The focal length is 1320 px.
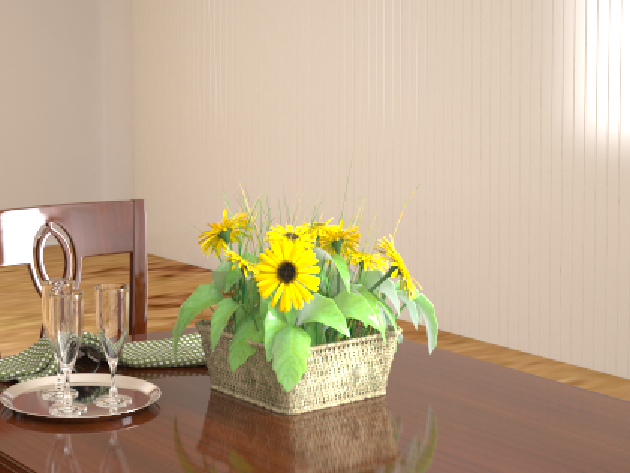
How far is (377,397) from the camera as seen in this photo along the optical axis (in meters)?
1.72

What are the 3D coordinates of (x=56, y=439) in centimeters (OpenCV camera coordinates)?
(-30, 23, 152)

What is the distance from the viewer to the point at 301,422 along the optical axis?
1.60 metres

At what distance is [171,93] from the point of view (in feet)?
22.9

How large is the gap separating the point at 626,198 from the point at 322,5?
1814mm

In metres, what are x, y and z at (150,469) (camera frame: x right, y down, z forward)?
(-0.18, 0.25, 1.43)

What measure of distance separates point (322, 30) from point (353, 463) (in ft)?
15.2

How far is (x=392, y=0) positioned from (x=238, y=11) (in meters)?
1.12

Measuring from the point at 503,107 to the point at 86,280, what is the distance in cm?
241

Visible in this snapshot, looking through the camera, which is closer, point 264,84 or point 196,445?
point 196,445

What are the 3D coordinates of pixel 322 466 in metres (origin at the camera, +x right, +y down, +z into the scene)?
(0.01, 0.24, 1.45)

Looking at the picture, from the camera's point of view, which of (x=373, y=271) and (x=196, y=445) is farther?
(x=373, y=271)

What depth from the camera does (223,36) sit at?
21.5 feet

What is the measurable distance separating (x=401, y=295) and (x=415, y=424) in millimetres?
204

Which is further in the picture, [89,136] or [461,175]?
[89,136]

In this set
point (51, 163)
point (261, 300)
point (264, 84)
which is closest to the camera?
point (261, 300)

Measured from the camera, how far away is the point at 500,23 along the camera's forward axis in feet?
16.7

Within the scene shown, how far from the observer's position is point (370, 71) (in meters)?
5.71

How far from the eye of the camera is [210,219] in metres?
6.79

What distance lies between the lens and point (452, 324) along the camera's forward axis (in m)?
5.48

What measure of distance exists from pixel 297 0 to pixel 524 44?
140 cm

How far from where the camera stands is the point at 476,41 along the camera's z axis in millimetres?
5212

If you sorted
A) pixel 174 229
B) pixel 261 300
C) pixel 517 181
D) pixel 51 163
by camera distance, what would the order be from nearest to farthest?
pixel 261 300
pixel 517 181
pixel 174 229
pixel 51 163
